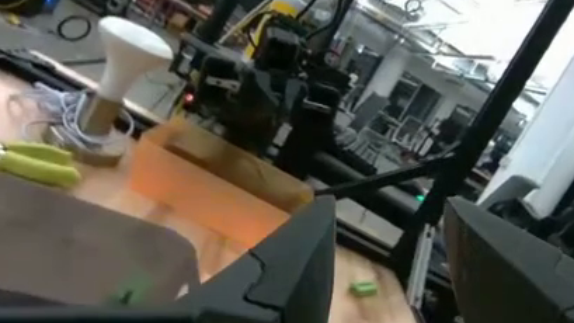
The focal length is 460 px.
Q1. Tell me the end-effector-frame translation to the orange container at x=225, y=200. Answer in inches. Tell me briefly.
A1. Go 5.7 in left, 7.1 in down and 13.4 in forward.

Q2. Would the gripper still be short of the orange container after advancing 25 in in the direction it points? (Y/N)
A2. N

